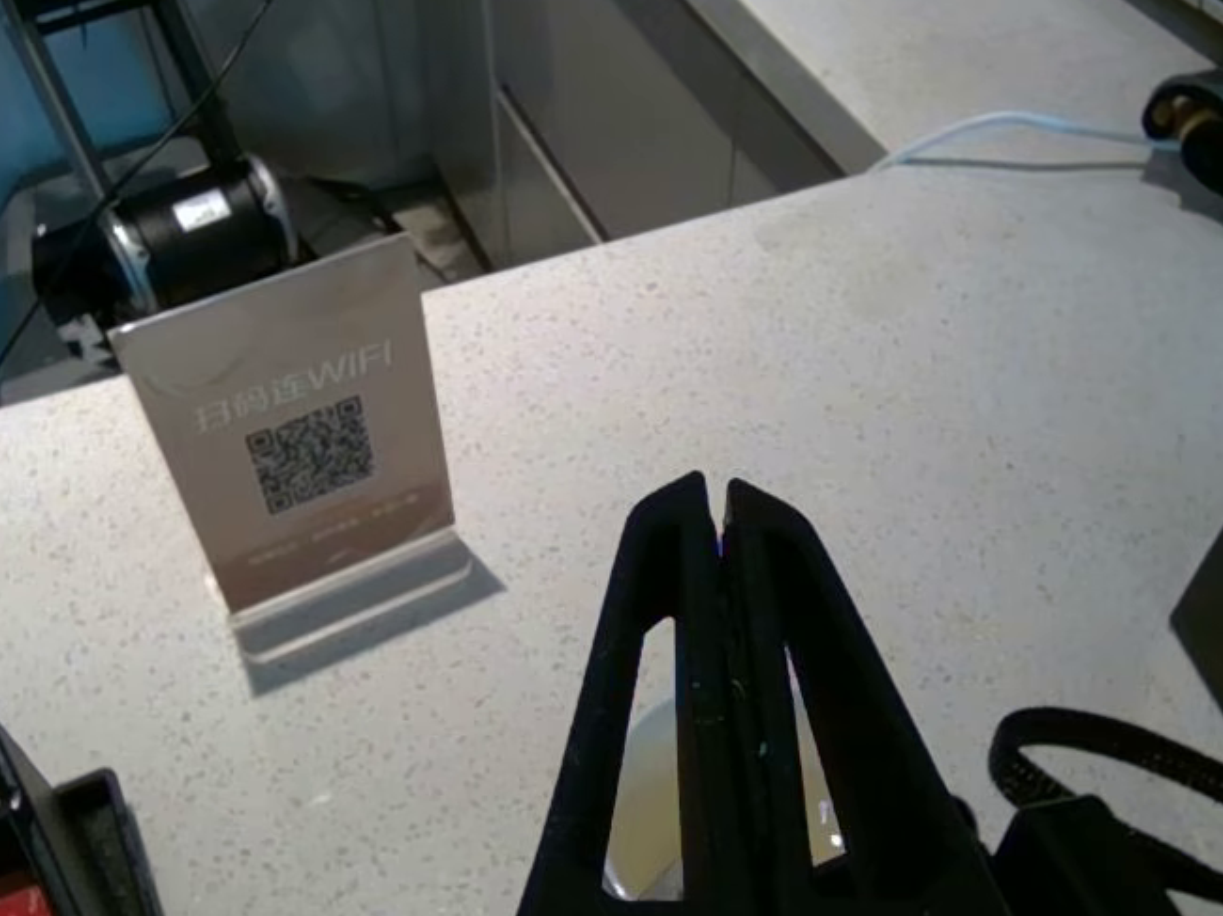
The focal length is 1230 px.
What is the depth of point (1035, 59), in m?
0.774
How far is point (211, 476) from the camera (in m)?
0.439
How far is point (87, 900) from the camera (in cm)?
38.1
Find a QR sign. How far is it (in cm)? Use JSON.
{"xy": [313, 454], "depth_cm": 45.8}
